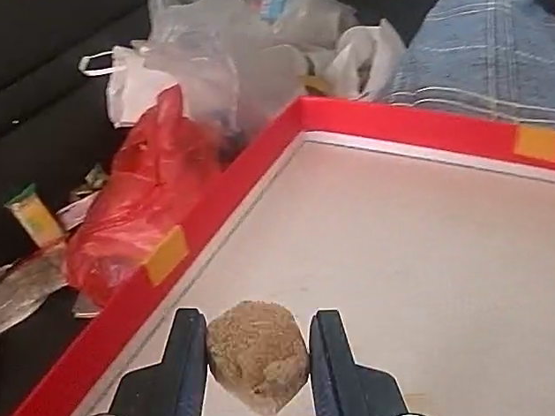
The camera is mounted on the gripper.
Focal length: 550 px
1. What is the direct line distance between the beige chunk seen at (x=255, y=342) and the red-rimmed tray seen at (x=515, y=270)?
0.144 meters
2. What gripper opening do I need for the beige chunk seen at (x=255, y=342)?
0.024 meters
